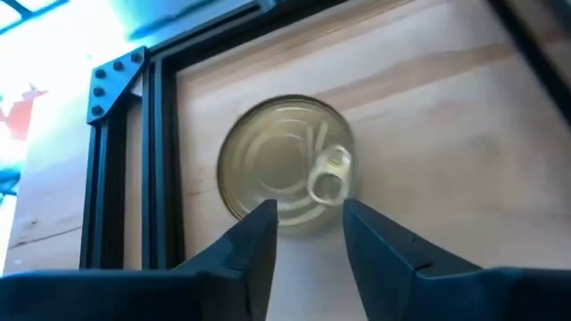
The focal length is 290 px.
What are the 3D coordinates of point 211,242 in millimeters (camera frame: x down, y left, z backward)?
(55, 53, -201)

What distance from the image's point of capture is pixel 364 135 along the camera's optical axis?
189 mm

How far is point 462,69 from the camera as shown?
0.598ft

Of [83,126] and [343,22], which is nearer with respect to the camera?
[343,22]

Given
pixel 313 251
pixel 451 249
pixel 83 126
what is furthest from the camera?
pixel 83 126

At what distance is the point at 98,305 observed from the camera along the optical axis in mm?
36

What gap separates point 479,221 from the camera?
6.08 inches

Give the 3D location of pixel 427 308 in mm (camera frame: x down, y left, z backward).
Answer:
(28, -27, -55)

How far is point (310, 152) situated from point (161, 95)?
0.477ft

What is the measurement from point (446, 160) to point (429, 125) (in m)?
0.025

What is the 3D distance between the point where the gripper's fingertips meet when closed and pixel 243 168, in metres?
0.073

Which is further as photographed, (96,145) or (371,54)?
(96,145)

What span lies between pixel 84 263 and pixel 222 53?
19.5 centimetres

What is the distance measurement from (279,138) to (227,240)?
104 mm

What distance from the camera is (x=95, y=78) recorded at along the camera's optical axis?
26.0 centimetres

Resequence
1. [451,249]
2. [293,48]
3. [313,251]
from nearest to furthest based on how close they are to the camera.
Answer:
[451,249] < [313,251] < [293,48]

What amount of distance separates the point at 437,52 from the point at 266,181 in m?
0.143

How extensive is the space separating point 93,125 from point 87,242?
0.102 meters

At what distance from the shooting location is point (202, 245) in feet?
0.663

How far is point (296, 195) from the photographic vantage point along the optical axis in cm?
15.6

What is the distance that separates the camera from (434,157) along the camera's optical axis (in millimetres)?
171

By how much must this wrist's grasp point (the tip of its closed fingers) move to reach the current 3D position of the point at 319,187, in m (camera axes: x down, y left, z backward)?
(-0.006, -0.007, -0.043)

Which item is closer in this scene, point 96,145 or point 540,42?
point 540,42

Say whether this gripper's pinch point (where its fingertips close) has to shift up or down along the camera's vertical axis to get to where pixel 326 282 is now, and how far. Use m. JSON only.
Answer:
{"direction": "down", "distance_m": 0.051}

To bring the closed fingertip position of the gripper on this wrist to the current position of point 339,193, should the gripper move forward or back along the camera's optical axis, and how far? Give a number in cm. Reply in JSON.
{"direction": "forward", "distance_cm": 4.1}

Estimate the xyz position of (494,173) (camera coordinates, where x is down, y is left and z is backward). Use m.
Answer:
(0.006, -0.115, -0.159)

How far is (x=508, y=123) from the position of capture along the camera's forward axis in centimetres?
16.4
